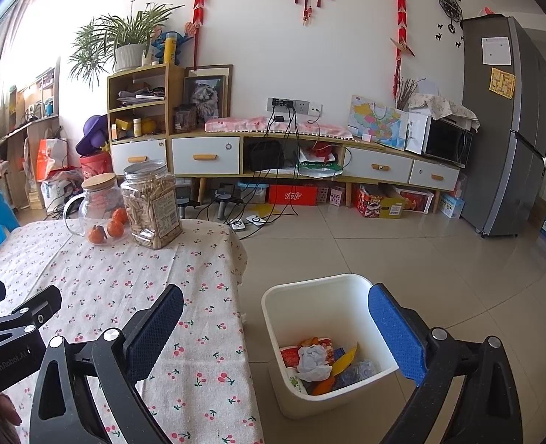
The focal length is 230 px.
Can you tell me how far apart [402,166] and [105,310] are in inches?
58.13

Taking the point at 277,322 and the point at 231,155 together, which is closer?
the point at 277,322

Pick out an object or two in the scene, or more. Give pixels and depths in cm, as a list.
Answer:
- white trash bin (313, 296): 43.0 cm
- cherry-print counter (128, 277): 31.6 cm

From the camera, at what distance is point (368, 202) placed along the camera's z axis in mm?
1216

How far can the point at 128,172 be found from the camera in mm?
335

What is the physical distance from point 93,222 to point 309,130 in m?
1.055

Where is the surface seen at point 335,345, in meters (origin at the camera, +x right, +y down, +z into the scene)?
(0.157, 0.313, 0.503)

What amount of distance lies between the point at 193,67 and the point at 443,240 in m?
1.825

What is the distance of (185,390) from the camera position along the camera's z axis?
181mm

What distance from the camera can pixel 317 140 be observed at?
1117mm

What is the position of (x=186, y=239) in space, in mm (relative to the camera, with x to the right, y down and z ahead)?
(-168, 34, 421)

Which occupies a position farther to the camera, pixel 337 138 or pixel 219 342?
pixel 337 138

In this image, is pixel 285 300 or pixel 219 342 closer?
pixel 219 342

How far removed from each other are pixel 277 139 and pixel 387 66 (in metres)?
0.949

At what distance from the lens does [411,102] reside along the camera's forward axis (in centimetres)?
115.2

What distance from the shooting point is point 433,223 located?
1256mm

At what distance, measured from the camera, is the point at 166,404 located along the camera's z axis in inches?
6.25

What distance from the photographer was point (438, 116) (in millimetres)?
967
